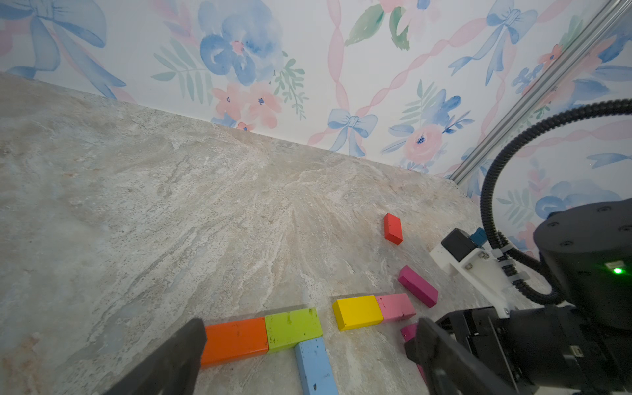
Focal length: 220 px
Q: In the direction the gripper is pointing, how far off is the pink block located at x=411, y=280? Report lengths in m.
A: It's 0.186 m.
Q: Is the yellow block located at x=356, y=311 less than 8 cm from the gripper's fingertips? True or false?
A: False.
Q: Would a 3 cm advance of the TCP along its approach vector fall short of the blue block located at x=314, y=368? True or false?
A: True.
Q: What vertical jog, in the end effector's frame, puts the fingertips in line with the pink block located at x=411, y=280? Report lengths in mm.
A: For the arm to point straight at the pink block located at x=411, y=280, its up/down shift in gripper coordinates is 165 mm down.
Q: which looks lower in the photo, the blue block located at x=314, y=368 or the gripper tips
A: The blue block located at x=314, y=368 is lower in the photo.
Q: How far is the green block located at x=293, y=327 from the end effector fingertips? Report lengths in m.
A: 0.148 m, roughly.
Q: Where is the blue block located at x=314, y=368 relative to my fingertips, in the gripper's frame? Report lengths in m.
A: The fingertips will meet the blue block located at x=314, y=368 after a gripper-frame move of 0.003 m to the right, 0.136 m down and 0.056 m forward.
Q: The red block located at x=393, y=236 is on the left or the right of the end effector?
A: Right, no doubt.
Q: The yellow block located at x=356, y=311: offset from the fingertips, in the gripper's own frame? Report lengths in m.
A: It's 0.053 m to the right, 0.141 m down and 0.116 m forward in the gripper's frame.
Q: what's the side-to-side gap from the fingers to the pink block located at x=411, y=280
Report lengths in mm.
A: Probably 152 mm to the right.
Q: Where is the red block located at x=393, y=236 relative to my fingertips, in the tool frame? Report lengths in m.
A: Using the gripper's own axes, the move from the fingertips to the red block located at x=393, y=236 is 0.147 m to the right, 0.144 m down and 0.263 m forward.
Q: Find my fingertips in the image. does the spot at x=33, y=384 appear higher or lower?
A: The spot at x=33, y=384 is lower in the image.
